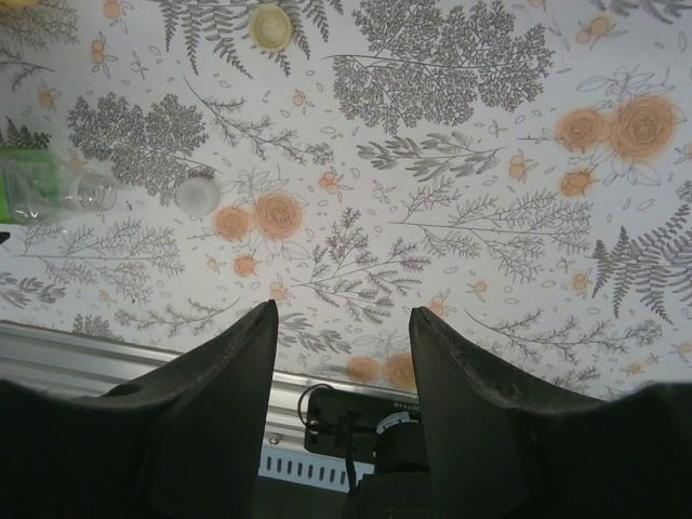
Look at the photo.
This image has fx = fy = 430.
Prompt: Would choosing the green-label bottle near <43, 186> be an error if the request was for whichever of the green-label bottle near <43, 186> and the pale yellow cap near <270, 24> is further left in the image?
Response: no

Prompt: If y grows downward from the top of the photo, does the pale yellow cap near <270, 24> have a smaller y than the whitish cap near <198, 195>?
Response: yes

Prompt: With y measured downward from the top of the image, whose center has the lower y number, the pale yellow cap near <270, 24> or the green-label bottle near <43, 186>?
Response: the pale yellow cap

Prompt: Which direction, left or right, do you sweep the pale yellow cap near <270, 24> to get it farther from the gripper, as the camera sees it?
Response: left

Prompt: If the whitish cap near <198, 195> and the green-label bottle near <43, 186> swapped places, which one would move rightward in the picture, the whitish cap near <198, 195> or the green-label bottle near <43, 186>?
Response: the green-label bottle

